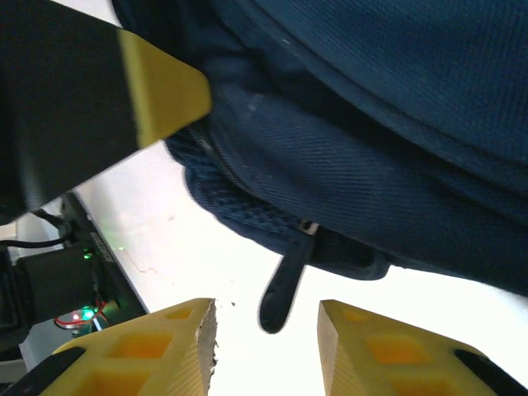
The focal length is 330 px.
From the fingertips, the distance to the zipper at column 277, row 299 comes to 0.6 cm.
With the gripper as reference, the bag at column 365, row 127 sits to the right.
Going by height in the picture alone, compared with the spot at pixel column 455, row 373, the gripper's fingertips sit higher.
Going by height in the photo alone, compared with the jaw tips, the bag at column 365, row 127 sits higher.
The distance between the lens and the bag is 8.1 cm.
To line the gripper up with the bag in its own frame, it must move 5.2 cm up.
